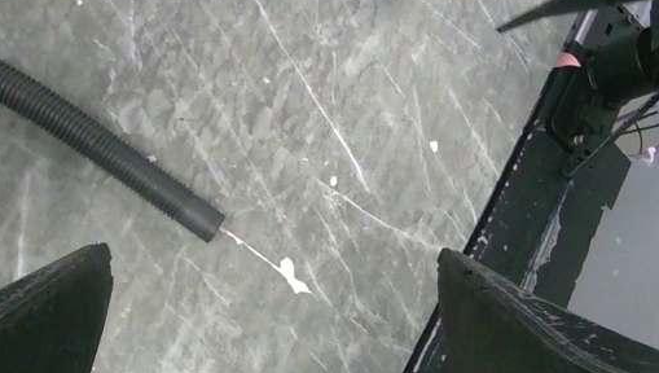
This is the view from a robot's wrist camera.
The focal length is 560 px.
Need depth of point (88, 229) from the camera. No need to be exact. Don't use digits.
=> three hundred sixty-one millimetres
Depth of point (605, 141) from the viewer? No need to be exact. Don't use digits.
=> five hundred forty-five millimetres
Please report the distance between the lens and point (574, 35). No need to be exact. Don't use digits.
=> six hundred eight millimetres
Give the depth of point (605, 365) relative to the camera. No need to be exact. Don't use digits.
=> seventy-six millimetres
